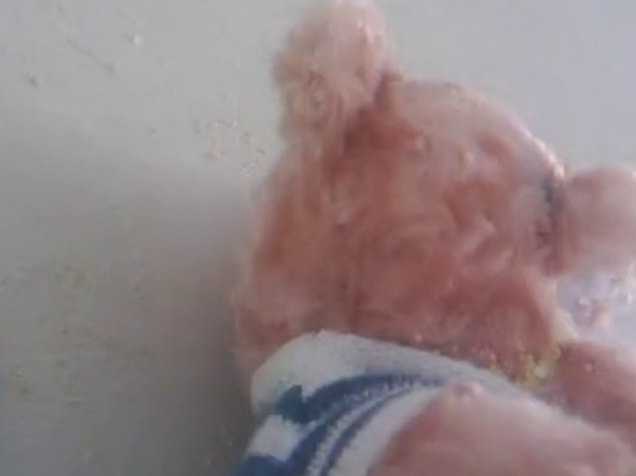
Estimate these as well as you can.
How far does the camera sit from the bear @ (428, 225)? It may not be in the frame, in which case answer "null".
It's roughly 20.7 centimetres from the lens.
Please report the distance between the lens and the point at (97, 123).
Its depth is about 28.8 centimetres.
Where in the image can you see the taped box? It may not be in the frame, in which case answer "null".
null
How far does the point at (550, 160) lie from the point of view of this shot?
I'd estimate 23.9 centimetres.
